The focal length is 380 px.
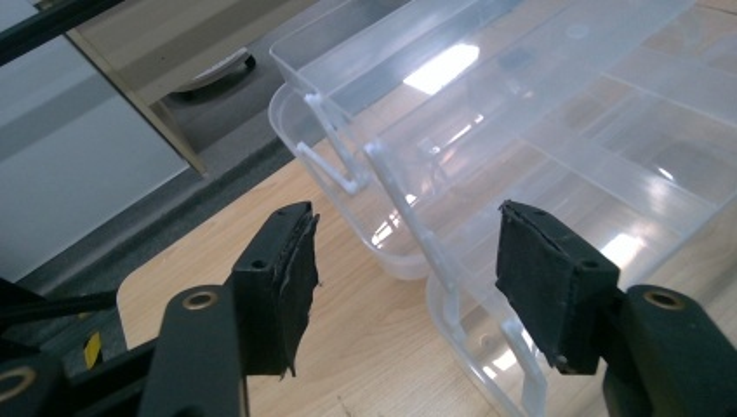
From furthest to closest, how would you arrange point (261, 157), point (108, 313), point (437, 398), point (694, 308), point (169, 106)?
point (169, 106) → point (261, 157) → point (108, 313) → point (437, 398) → point (694, 308)

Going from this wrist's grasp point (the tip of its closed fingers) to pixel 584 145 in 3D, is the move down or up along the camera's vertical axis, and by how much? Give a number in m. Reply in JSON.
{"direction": "up", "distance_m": 0.068}

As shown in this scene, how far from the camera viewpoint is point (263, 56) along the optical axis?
1.876 meters

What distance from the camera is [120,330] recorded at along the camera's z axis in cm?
112.8

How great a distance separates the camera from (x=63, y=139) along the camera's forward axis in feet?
3.679

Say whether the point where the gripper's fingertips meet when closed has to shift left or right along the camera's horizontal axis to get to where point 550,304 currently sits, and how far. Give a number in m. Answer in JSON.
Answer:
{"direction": "right", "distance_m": 0.028}

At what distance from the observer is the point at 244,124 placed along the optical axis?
159.5 centimetres

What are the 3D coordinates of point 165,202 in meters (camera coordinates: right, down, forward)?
(-0.766, -0.020, 1.415)

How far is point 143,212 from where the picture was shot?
1.388 m

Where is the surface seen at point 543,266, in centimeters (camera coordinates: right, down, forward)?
(3.8, 1.3, 8.2)

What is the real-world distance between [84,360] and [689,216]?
4.690 ft

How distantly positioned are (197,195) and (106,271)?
0.395 m

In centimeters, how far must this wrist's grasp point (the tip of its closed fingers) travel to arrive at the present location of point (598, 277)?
5.5

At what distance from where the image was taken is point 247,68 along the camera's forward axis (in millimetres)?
1847

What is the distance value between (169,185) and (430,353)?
1.371m

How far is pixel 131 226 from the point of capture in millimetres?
1385

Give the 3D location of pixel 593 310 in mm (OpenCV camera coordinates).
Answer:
(43, 20, 72)

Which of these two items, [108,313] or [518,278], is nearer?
[518,278]

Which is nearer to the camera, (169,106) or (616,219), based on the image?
(616,219)

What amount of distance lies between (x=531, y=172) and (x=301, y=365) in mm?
275

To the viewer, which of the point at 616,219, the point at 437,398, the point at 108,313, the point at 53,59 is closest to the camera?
the point at 437,398

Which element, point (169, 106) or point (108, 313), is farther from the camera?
point (169, 106)

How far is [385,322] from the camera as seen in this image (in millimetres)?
323

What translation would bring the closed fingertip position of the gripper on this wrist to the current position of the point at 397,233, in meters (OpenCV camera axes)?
(0.017, 0.018, 0.251)

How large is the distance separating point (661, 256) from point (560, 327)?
282 mm

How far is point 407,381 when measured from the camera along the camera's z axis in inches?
11.47

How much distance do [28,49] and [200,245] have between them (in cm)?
66.6
